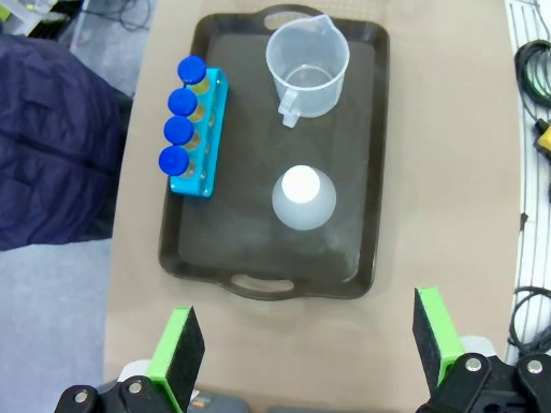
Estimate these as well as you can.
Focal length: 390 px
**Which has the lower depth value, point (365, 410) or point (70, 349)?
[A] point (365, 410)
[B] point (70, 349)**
A

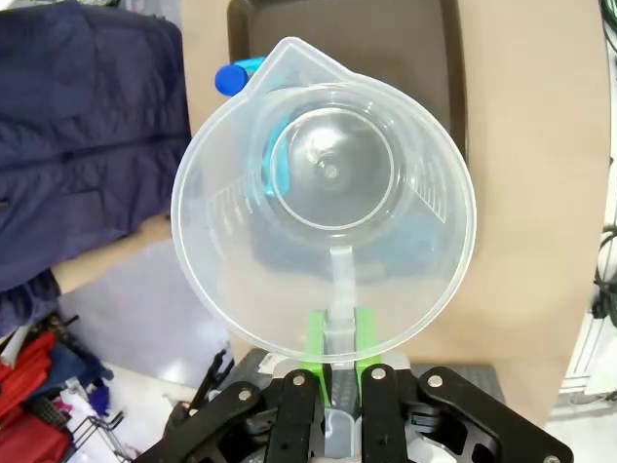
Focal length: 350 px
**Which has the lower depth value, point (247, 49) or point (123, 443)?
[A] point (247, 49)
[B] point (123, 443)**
A

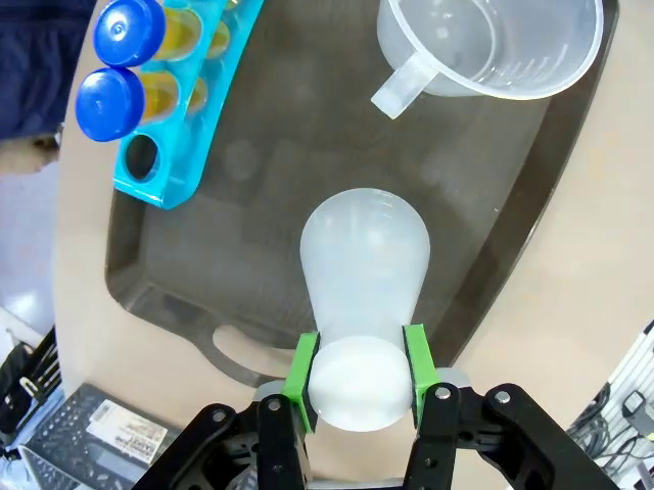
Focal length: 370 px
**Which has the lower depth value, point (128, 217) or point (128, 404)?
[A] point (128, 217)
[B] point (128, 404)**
A

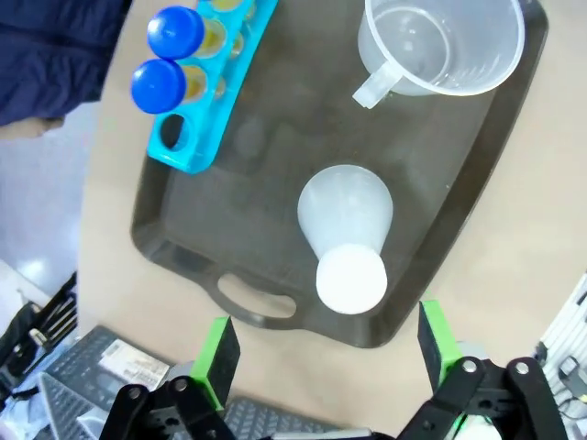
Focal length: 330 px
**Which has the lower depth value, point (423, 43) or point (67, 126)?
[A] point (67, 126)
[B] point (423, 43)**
B

